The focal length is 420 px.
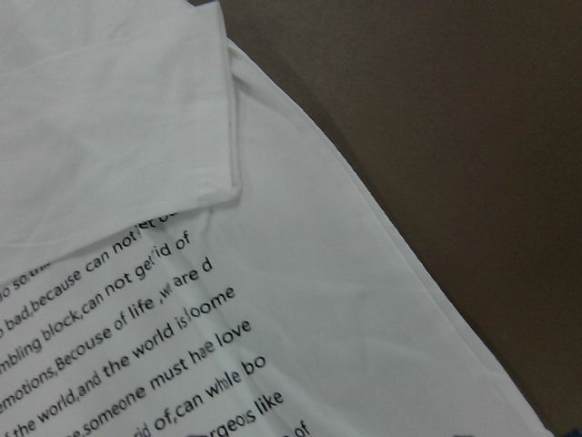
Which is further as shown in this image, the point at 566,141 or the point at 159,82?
the point at 159,82

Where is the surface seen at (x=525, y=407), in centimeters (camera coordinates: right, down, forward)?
(11.8, 9.7, 21.3)

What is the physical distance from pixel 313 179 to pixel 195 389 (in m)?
0.145

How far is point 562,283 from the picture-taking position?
0.719 feet

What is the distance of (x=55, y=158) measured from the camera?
11.81 inches

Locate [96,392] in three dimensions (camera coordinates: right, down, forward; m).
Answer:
(-0.125, 0.112, 0.268)

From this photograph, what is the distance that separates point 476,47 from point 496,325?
0.159 meters

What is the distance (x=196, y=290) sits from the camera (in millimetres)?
262

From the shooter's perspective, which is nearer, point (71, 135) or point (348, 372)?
point (348, 372)

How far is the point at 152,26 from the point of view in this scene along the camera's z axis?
293 mm

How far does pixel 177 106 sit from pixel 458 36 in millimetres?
183

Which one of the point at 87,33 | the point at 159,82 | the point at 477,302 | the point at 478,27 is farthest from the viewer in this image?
the point at 87,33

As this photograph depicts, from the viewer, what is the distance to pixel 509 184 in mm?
232

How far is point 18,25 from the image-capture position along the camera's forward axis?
1.079ft

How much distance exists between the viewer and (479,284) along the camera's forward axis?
229mm

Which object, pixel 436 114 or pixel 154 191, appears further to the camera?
pixel 154 191

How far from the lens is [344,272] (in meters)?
0.245

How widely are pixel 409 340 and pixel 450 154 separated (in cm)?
10.8

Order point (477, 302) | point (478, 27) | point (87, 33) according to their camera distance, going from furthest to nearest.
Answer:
point (87, 33)
point (478, 27)
point (477, 302)

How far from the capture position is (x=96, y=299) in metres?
0.278

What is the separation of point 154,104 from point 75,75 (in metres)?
0.071

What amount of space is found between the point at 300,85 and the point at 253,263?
118 mm

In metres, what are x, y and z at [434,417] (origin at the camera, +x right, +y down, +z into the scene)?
(0.075, 0.106, 0.223)
